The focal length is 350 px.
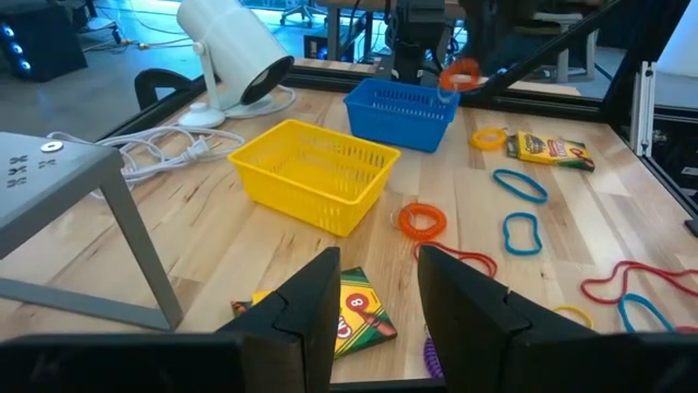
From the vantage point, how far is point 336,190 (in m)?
0.422

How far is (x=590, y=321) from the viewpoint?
29.1cm

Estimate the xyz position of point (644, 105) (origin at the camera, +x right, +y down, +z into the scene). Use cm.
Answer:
(45.2, -14.6, 53.8)

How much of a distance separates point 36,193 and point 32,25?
3736 millimetres

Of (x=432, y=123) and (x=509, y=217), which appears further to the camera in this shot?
(x=432, y=123)

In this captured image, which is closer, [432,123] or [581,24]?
[432,123]

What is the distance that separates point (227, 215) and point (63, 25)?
12.272ft

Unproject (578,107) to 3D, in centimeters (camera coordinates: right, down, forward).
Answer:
(40.5, -16.4, 62.3)

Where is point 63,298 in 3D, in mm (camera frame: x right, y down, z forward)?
(-234, 80, 285)

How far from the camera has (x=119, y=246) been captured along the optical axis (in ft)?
1.100

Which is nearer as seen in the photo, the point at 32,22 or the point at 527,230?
the point at 527,230

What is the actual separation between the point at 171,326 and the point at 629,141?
0.669 m

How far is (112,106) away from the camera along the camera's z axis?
252.3 cm

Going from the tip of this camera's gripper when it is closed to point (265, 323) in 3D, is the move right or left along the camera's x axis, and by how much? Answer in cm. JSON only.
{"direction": "left", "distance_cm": 2.5}

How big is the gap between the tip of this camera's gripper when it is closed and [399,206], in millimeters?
297

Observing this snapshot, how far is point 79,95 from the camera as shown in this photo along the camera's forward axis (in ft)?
8.704

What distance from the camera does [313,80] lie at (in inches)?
26.83

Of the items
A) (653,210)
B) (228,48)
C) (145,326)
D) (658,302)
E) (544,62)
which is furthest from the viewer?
(544,62)

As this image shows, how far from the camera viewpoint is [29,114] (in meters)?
2.366

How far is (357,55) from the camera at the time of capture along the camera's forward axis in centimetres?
284.8

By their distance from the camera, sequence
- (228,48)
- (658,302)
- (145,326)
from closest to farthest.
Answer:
1. (145,326)
2. (658,302)
3. (228,48)

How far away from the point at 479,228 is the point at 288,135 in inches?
9.75

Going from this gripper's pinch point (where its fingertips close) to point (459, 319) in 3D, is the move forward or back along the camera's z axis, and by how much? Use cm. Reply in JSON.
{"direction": "back", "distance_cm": 3.3}

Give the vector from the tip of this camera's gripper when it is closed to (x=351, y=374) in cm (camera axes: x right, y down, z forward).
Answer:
(-1.0, 10.4, 13.8)

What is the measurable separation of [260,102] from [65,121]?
2.456m

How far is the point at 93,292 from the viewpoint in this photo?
0.960 feet

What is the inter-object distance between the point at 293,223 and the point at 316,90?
15.22 inches
